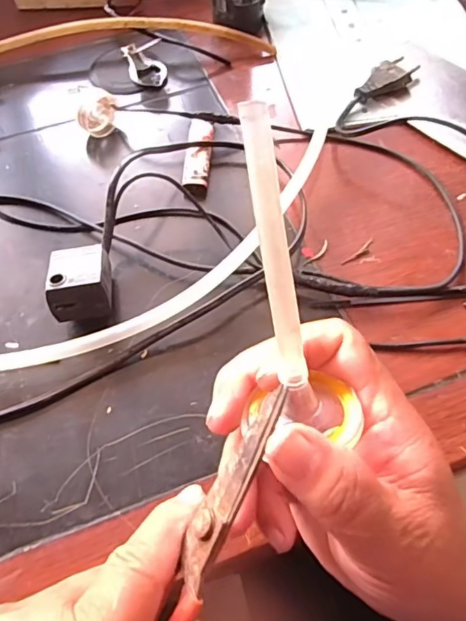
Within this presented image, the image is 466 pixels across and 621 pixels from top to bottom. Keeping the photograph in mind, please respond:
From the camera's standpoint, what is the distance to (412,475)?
20.8 cm

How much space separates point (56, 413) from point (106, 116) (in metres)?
0.24

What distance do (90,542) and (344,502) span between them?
0.493 ft

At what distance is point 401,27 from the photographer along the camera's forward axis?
1.510 ft

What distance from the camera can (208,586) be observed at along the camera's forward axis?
55.8cm

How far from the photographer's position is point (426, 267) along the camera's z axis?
0.35 meters

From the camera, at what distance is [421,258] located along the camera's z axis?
352 mm

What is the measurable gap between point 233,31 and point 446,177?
230mm

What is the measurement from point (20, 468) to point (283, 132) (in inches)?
11.90

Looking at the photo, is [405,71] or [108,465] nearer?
[108,465]

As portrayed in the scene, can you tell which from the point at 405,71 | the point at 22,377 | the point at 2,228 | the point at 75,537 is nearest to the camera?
the point at 75,537

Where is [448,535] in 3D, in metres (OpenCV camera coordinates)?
(0.079, 0.082, 0.204)

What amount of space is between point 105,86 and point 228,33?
122mm

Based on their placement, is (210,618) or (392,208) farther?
(210,618)

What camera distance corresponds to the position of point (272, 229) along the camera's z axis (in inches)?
7.04

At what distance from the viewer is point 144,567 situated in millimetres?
194

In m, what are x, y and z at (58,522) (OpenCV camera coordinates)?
(-0.090, 0.108, 0.278)

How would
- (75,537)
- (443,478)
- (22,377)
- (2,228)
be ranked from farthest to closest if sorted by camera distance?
1. (2,228)
2. (22,377)
3. (75,537)
4. (443,478)

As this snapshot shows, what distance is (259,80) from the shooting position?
17.39 inches

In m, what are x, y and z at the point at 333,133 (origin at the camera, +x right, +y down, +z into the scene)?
(0.077, -0.136, 0.388)

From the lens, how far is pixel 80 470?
0.29 metres

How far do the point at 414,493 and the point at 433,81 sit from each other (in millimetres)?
352

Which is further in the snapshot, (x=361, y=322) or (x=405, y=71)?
(x=405, y=71)
